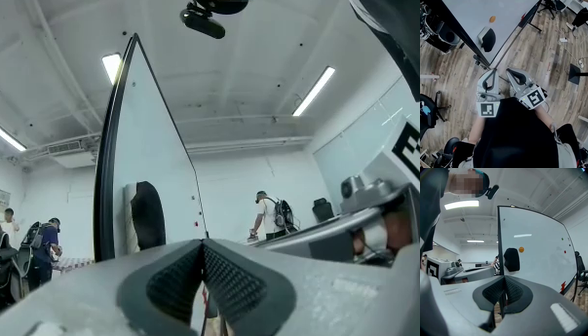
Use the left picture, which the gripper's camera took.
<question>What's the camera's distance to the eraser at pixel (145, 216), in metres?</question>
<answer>Approximately 0.162 metres</answer>
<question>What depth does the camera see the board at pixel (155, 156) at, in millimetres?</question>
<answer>Approximately 352 millimetres</answer>
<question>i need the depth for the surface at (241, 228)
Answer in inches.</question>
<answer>Approximately 113.6 inches</answer>
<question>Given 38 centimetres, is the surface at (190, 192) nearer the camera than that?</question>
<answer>No</answer>
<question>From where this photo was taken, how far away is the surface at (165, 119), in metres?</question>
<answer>Approximately 0.556 metres</answer>
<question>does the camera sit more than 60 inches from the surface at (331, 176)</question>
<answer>Yes</answer>
